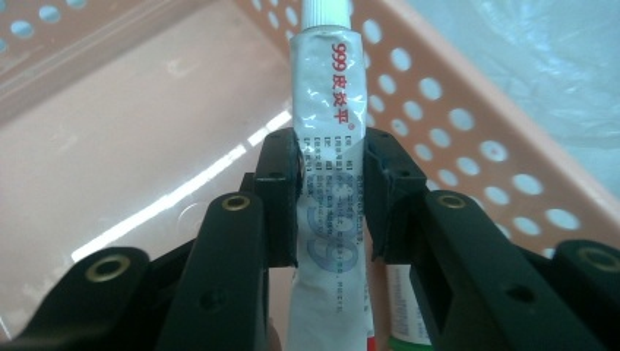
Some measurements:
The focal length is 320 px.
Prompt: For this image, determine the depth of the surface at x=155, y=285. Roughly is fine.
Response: 6 cm

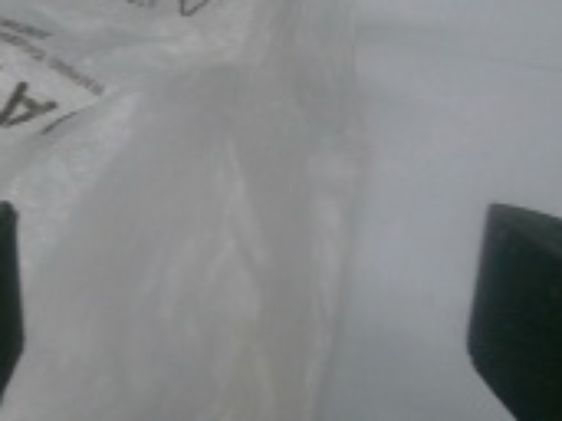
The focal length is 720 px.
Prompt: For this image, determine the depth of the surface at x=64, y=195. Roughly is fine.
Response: 17 cm

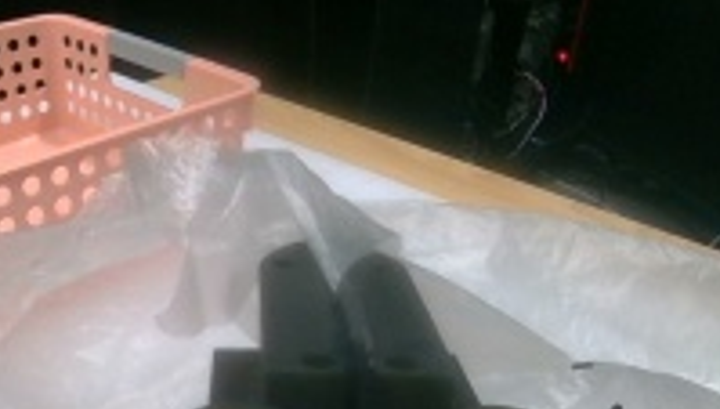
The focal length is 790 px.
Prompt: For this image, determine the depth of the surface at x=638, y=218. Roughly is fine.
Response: 182 cm

